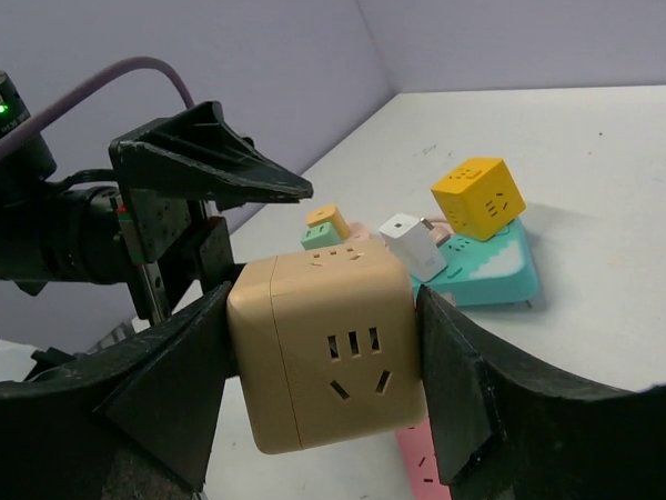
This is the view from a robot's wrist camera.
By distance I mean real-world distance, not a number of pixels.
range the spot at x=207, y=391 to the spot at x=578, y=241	408 mm
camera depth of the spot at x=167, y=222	228 mm
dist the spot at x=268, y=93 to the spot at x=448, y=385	782 mm
